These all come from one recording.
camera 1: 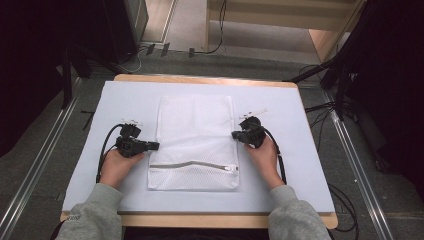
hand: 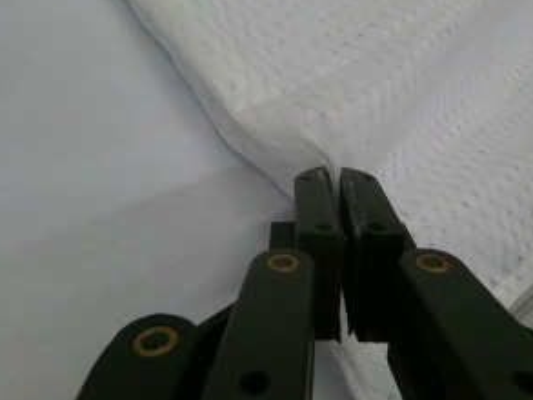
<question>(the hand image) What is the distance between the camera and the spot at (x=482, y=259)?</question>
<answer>~13.1 centimetres</answer>
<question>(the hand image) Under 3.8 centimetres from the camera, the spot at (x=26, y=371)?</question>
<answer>no</answer>
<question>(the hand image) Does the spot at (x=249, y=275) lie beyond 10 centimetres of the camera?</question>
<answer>no</answer>
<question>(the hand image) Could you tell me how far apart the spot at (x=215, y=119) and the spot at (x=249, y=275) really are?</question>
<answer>~5.1 centimetres</answer>
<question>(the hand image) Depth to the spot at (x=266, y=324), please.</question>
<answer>~5.7 centimetres</answer>
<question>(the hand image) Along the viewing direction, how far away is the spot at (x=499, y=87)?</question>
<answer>~17.2 centimetres</answer>
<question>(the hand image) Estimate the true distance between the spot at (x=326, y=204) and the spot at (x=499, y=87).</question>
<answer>~13.6 centimetres</answer>
